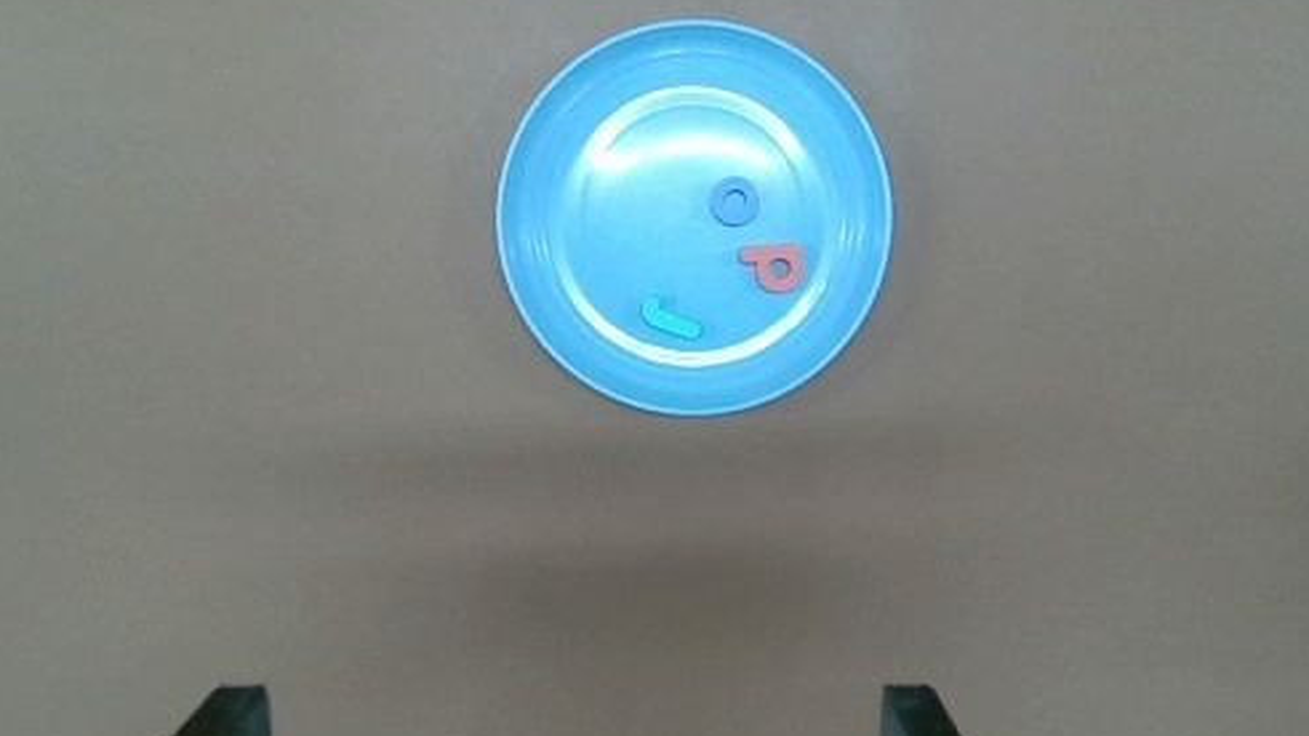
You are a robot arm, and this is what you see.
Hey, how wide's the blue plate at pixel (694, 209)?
19.9 cm
